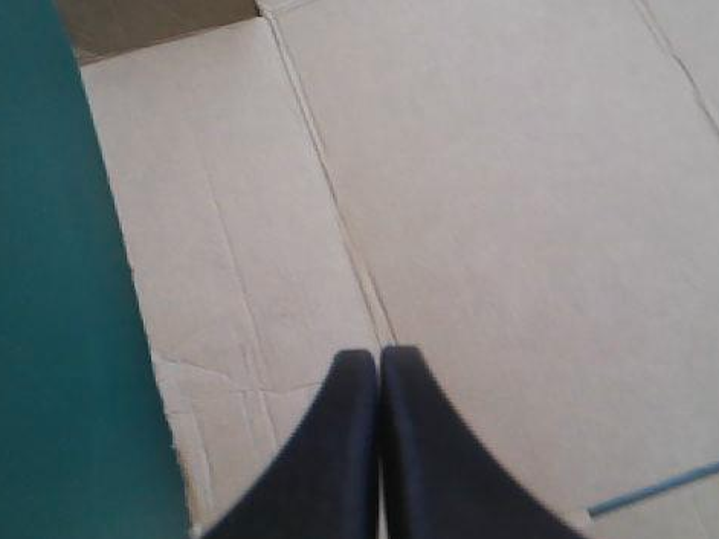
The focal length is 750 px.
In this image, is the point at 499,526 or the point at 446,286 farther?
the point at 446,286

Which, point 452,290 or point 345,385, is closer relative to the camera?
point 345,385

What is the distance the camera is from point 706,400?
31.3cm

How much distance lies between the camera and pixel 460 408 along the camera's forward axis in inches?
12.90

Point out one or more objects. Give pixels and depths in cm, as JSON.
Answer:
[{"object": "box", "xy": [530, 180], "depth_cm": 34.7}]

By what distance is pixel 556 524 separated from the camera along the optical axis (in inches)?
2.88

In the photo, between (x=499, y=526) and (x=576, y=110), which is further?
(x=576, y=110)

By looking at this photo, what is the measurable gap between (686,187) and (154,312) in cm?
25.1

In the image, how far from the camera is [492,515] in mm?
74

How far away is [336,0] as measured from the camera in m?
0.39

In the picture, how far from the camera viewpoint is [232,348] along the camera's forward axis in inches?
13.82

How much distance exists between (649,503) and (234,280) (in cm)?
20.1

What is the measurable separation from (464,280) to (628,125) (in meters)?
0.11

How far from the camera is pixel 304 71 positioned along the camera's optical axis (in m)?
0.38

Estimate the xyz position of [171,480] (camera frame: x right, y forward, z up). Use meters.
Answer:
(-0.081, 0.340, -0.091)

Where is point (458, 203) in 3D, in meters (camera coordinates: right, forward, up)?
(0.046, 0.349, 0.031)

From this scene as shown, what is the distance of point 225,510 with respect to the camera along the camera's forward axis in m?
0.33

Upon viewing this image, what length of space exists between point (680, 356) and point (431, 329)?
0.10 m
